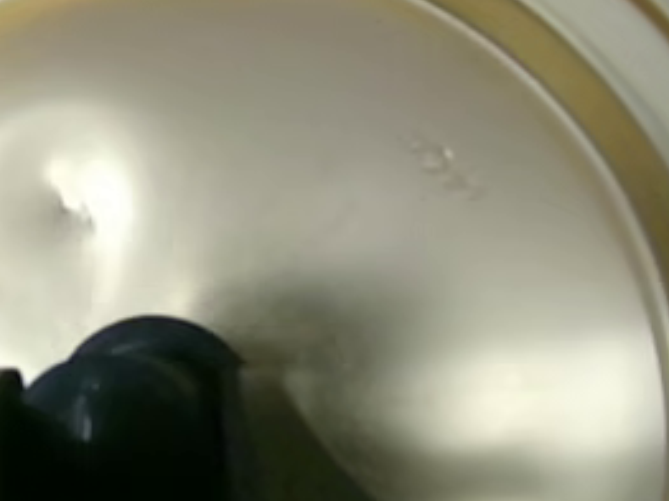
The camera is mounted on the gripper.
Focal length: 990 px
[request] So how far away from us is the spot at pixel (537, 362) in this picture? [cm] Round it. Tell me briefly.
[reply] The spot at pixel (537, 362) has a depth from the camera of 14 centimeters.
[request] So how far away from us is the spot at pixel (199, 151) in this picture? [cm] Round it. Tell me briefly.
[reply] The spot at pixel (199, 151) has a depth from the camera of 14 centimeters.
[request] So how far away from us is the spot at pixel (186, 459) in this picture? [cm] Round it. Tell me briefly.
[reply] The spot at pixel (186, 459) has a depth from the camera of 12 centimeters.
